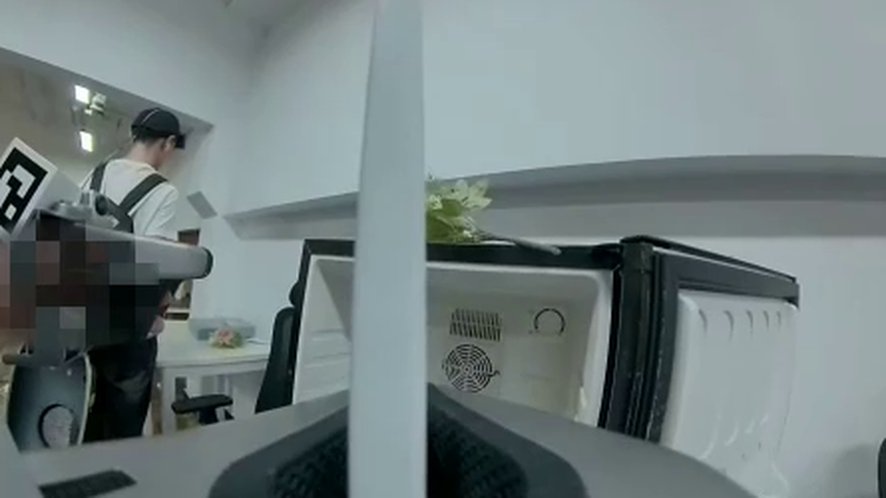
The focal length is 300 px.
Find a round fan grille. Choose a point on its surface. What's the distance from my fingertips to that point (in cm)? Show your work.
Where the fingertips would meet: at (392, 385), depth ≈ 10.7 cm
Round fan grille: at (468, 365), depth ≈ 47.8 cm
Ahead = object depth − fingertip depth = 47.8 − 10.7 = 37.1 cm
Right of the fingertips ≈ 10.3 cm
Down from the fingertips ≈ 15.1 cm
Distance = √(ahead² + right² + down²) = √(37.1² + 10.3² + 15.1²) = 41.4 cm
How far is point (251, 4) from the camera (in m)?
1.733
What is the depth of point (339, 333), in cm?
45.0
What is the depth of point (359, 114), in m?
1.135
